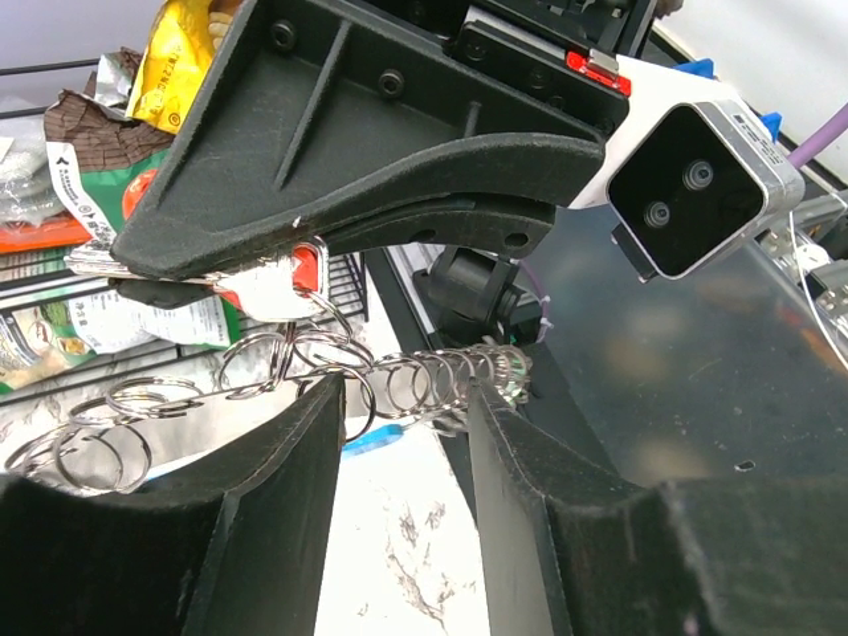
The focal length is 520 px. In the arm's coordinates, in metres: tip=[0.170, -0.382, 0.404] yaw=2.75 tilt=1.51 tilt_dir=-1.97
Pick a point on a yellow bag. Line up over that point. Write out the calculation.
Yellow bag: pixel (190, 27)
Spot straight below the gripper: (403, 600)
Offset right in the picture: about -0.162 m
Offset up in the picture: about 0.322 m
Picture right, in the arm's axes = (cos(yaw), sin(yaw)) = (cos(2.75), sin(2.75)) = (-0.924, 0.382)
Picture up, in the arm's axes = (-sin(yaw), cos(yaw)) = (-0.382, -0.924)
Move = offset right * picture right + offset up * picture up = -0.162 * (-0.924, 0.382) + 0.322 * (-0.382, -0.924) = (0.027, -0.359) m
New position = tip + move = (0.170, -0.382) + (0.027, -0.359) = (0.197, -0.741) m
Length of the move = sqrt(0.027^2 + (-0.359)^2) = 0.360 m
Lined up before moving (within 0.02 m)? 0.360 >= 0.02, so no
